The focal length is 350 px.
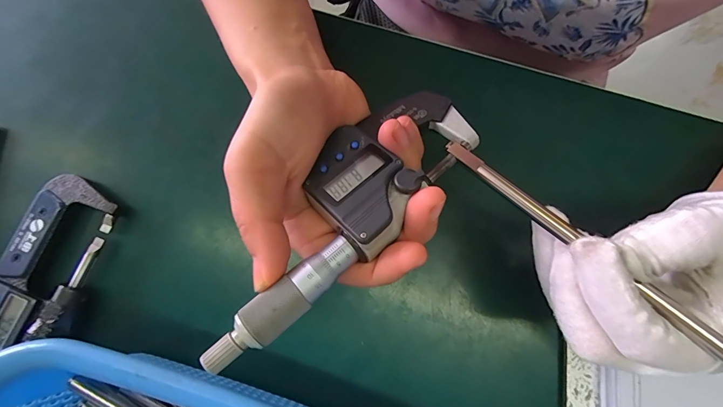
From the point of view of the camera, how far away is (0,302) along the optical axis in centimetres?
20.3

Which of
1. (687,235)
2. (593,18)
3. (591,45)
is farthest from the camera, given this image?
(591,45)

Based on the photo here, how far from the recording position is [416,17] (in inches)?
12.04

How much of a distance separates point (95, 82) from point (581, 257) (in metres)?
0.311

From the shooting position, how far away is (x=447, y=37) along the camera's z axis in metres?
0.301

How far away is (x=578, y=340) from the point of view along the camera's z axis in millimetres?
150

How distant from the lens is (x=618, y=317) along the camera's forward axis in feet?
0.439

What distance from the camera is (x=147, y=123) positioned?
244 millimetres

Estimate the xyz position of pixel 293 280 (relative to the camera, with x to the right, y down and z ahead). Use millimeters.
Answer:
(-28, 31, 144)

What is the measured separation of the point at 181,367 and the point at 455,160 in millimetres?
195

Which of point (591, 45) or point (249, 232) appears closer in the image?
point (249, 232)

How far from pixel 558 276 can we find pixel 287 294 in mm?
118

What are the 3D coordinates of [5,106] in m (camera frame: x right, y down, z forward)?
(-0.244, -0.067, 0.243)

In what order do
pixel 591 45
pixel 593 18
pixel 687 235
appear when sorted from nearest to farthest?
1. pixel 687 235
2. pixel 593 18
3. pixel 591 45

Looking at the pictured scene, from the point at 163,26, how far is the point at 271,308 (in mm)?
233

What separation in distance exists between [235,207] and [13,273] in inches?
6.74

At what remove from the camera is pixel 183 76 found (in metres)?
0.250

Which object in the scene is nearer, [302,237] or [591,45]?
[302,237]

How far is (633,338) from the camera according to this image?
13.2 centimetres

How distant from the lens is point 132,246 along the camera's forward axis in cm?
23.3

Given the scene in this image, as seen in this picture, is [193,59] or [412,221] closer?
[412,221]

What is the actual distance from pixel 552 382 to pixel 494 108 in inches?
7.31

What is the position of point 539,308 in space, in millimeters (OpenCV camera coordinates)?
(115, 68, 229)
